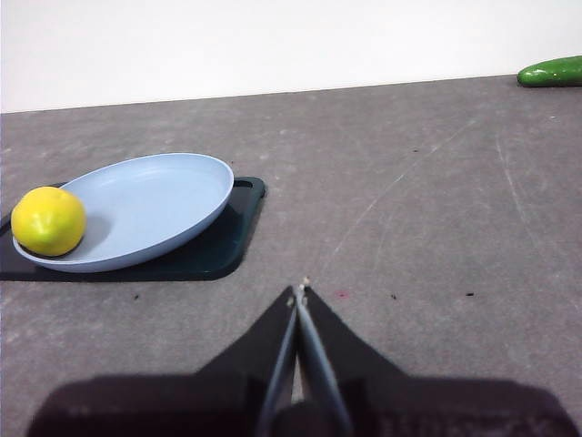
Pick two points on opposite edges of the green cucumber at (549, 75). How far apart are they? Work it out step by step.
Actual size ≈ 4.1 cm
Opposite edges: (549, 60), (549, 86)
Size in the image = 86 - 60 = 26 px
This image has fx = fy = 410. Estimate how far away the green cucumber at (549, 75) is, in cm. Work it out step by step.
Depth = focal length × actual size / size in the image = 410 × 4.1 / 26 = 64.7 cm
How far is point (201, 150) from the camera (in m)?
0.559
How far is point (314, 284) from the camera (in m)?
0.316
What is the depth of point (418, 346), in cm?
25.9
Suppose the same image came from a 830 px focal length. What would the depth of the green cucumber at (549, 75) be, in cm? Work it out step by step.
Depth = focal length × actual size / size in the image = 830 × 4.1 / 26 = 130.9 cm
